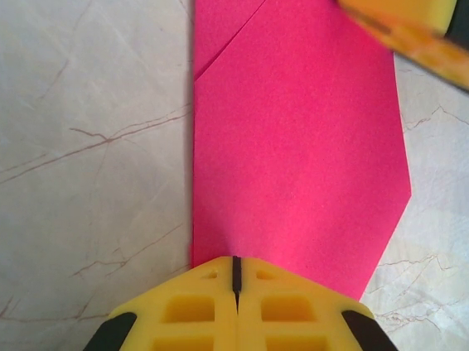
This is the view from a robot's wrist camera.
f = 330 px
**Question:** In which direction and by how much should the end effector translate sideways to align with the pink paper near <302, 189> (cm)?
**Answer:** From here, 2.2 centimetres to the right.

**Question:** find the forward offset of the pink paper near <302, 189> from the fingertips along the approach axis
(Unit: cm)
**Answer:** Approx. 2.5 centimetres.

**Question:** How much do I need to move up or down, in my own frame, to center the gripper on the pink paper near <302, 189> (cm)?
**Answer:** Move 1.4 centimetres up.

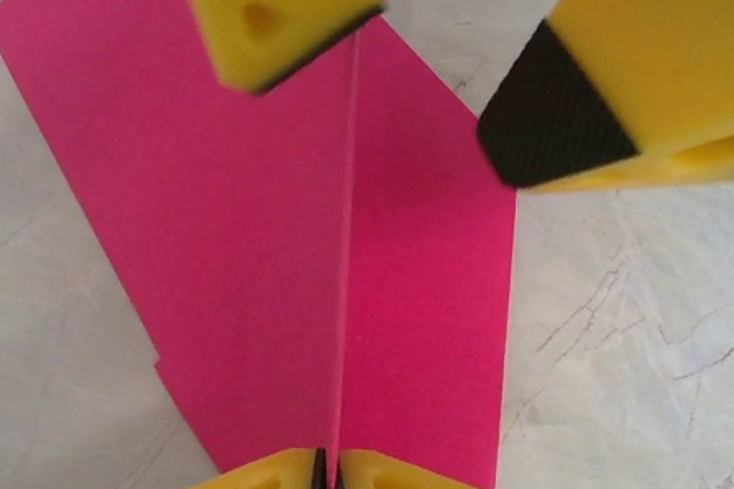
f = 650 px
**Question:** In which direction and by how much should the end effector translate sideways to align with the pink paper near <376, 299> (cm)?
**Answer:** From here, 1.1 centimetres to the right.

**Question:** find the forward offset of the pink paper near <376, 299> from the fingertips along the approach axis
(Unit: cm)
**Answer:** Approx. 5.1 centimetres.

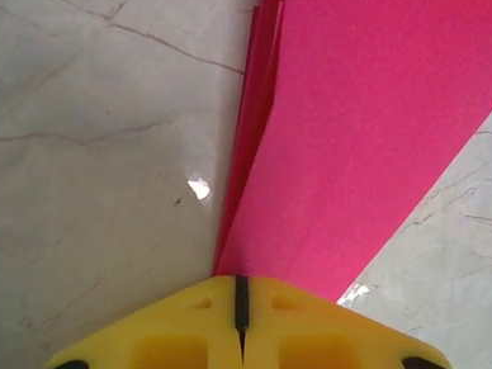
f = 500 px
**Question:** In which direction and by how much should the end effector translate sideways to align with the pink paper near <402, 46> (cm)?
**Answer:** From here, 3.3 centimetres to the right.

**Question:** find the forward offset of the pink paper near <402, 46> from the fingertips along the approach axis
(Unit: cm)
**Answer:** Approx. 2.9 centimetres.

